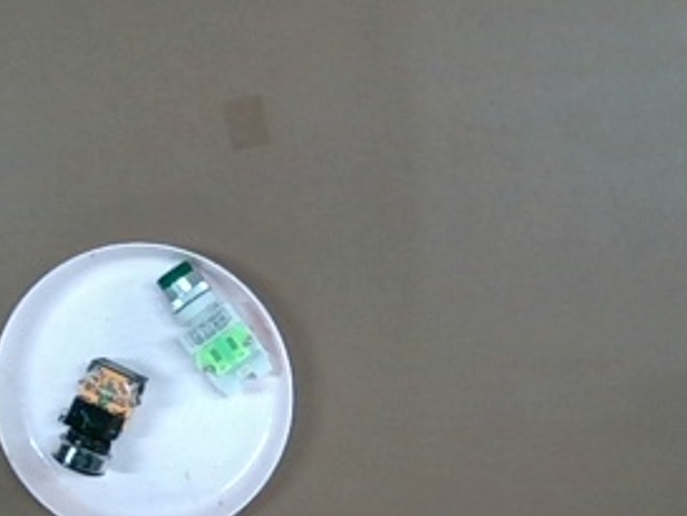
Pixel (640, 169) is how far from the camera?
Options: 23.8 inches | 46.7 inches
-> 23.8 inches
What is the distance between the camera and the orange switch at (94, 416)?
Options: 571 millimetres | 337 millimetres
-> 571 millimetres
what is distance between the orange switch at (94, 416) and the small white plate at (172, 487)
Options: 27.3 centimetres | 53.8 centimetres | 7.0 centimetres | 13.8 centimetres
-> 7.0 centimetres
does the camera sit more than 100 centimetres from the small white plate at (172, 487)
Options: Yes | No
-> No
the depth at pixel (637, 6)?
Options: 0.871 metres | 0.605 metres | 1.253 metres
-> 0.605 metres
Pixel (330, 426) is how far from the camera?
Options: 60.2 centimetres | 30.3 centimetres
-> 60.2 centimetres
